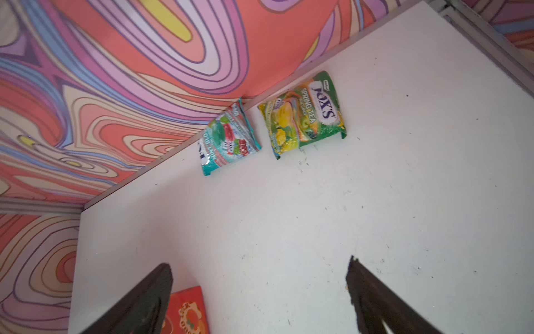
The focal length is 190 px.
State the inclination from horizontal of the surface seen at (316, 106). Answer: 10°
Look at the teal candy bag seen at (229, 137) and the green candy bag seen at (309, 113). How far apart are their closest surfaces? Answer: 1.4 in
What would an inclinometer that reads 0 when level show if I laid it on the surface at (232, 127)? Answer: 21°
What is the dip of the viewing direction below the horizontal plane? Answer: 62°
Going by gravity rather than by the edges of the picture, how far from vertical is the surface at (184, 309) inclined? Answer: 4°
